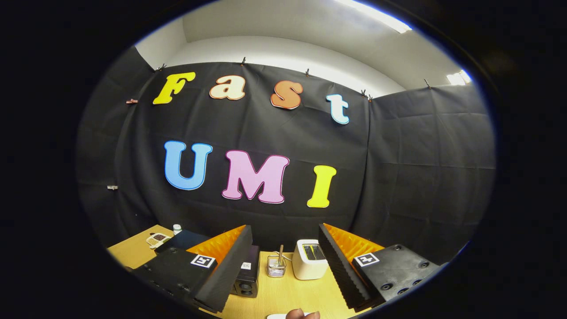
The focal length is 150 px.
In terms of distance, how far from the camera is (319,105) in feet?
3.030

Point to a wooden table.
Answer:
(288, 292)

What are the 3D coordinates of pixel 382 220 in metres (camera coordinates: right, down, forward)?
(0.657, 0.437, 0.779)

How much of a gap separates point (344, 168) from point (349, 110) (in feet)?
1.692

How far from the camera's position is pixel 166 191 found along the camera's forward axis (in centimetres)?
66.0

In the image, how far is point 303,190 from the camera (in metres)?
0.864

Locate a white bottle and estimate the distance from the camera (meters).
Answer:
(177,229), 0.583 meters

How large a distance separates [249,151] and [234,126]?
193 mm

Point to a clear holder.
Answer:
(276, 266)

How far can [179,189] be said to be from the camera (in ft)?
2.252

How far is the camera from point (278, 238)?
2.660 ft

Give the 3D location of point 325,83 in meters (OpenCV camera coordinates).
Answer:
(0.305, -0.751, 0.954)

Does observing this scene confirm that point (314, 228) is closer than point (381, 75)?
Yes

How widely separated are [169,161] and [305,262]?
3.086 feet

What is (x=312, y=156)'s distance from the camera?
0.890 m

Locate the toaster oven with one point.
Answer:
(246, 277)

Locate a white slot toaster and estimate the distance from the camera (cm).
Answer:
[309, 260], 42.3 cm

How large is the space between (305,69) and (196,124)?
977mm

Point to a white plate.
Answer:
(277, 316)

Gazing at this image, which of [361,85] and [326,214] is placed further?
[361,85]

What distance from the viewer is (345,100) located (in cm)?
98.4

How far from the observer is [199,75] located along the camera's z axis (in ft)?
2.369

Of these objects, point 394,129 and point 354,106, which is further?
point 354,106
